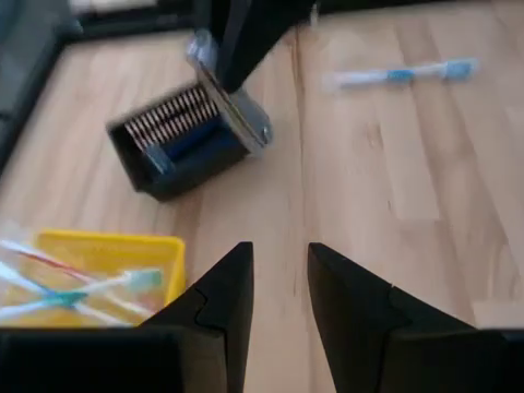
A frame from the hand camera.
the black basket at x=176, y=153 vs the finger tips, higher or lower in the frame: Higher.
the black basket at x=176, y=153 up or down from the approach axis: Down.
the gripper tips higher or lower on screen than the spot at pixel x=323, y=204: Lower.
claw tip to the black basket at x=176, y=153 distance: 33 centimetres.
